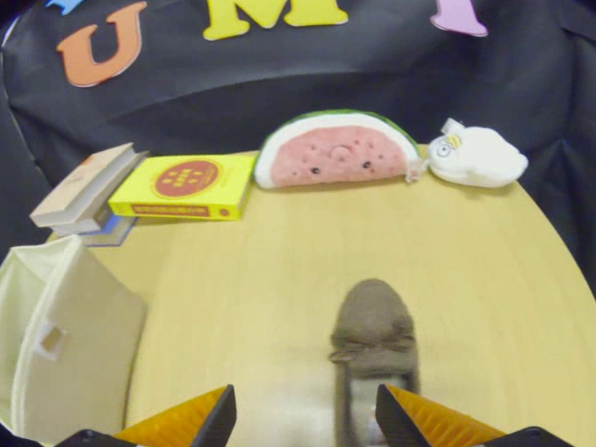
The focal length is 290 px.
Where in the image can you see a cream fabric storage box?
(47, 345)

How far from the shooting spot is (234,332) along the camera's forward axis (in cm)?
31.0

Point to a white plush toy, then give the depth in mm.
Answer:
[475,157], 444 mm

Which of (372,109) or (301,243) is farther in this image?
(372,109)

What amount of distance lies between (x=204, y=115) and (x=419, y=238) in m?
0.679

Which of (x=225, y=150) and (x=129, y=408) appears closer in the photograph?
(x=129, y=408)

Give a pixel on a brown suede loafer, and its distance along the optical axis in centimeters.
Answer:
(374, 358), 18.5 centimeters

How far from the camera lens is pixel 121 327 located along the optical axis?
0.913 feet

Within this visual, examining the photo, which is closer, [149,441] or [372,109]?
[149,441]

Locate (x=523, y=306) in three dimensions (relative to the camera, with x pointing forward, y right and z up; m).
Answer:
(0.283, 0.306, -0.115)

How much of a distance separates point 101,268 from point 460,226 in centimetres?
52.4

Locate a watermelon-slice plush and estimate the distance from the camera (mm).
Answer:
[337, 152], 482 mm

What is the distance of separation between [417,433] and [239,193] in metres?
0.474

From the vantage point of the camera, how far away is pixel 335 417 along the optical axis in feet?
0.692

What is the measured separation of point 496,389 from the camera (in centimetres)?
19.9

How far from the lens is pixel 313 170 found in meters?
0.501

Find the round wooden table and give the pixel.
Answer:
(492, 296)

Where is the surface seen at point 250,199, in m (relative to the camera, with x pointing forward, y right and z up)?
(0.546, -0.092, 0.054)

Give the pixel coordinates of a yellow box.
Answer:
(186, 187)

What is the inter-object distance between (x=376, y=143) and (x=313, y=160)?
11.6 centimetres

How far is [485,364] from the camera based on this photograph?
0.229 m

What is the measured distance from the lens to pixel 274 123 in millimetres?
761

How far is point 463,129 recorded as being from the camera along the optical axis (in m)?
0.485
